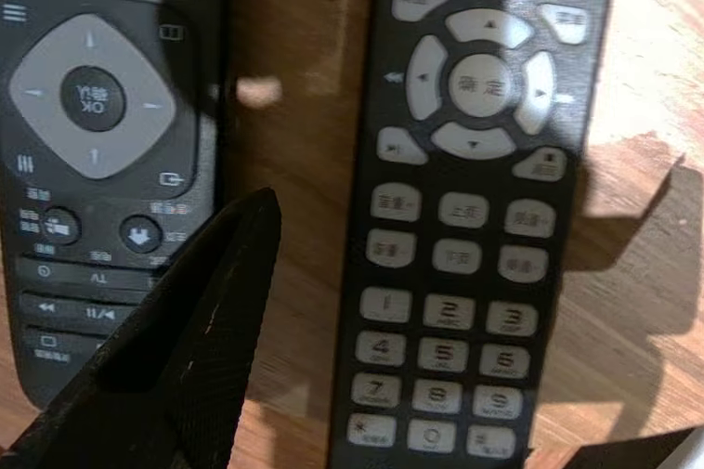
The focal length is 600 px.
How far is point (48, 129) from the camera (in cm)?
12.0
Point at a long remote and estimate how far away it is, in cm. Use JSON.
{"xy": [91, 103], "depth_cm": 11.9}
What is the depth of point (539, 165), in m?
0.13
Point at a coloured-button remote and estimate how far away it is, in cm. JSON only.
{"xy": [457, 251], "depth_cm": 13.0}
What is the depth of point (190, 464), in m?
0.08
